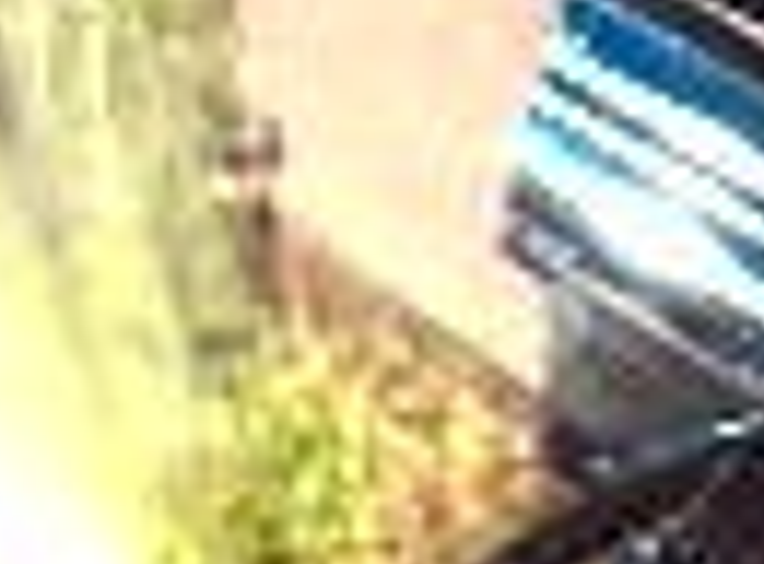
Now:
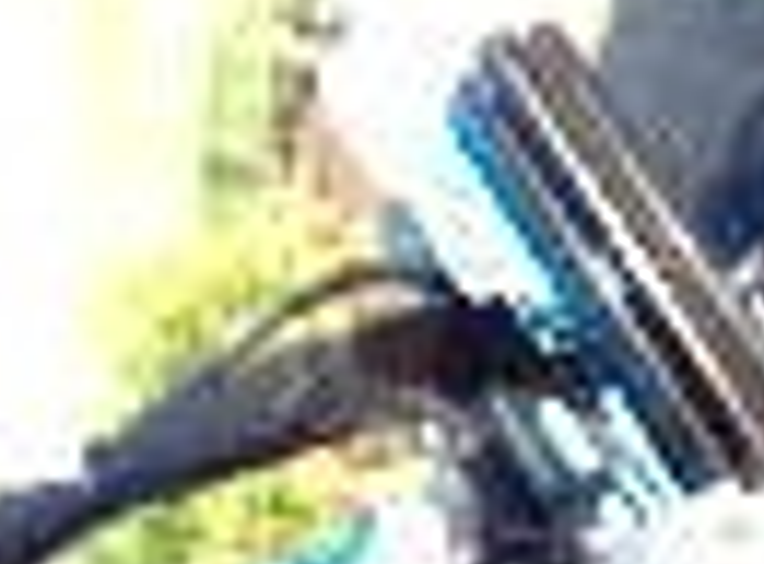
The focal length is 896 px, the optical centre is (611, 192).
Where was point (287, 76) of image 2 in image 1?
[241, 219]
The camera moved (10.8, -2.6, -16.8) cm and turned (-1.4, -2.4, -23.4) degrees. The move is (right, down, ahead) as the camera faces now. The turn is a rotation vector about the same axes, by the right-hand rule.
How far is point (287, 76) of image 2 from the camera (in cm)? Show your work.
In image 1: (241, 219)
Lens distortion: too large to triangulate
Depth by eye ≈ 227.7 cm
